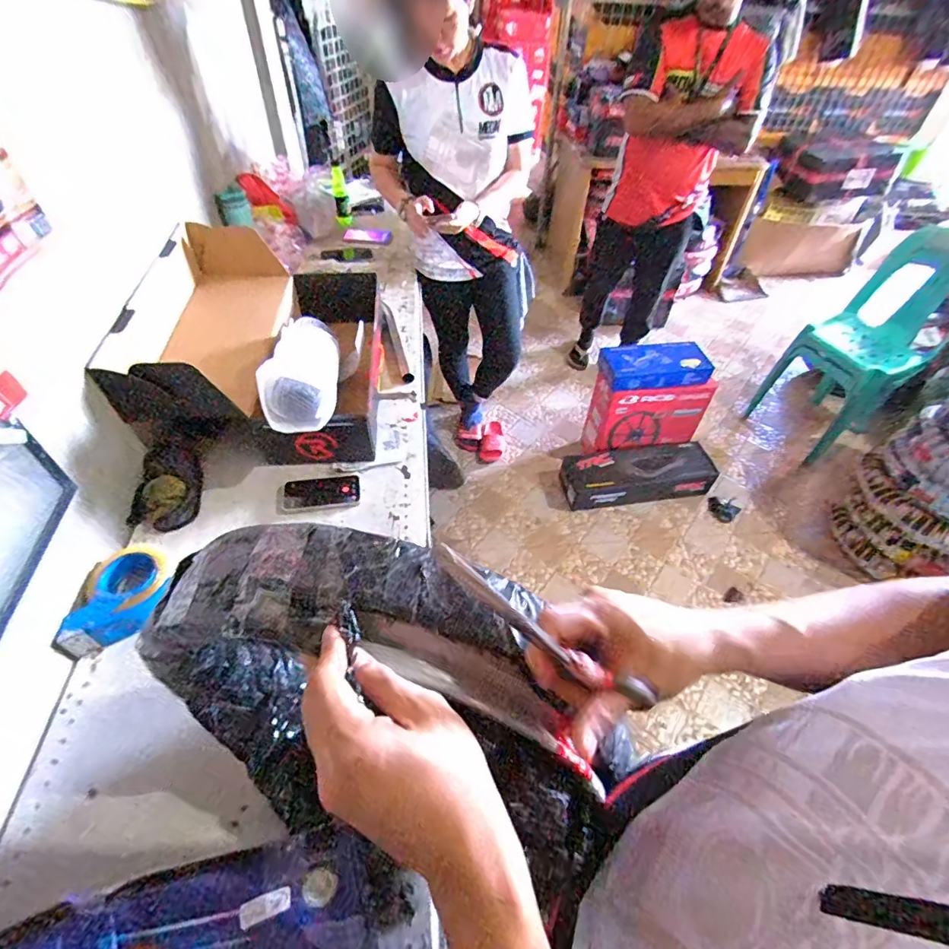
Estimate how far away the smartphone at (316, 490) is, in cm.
96.0
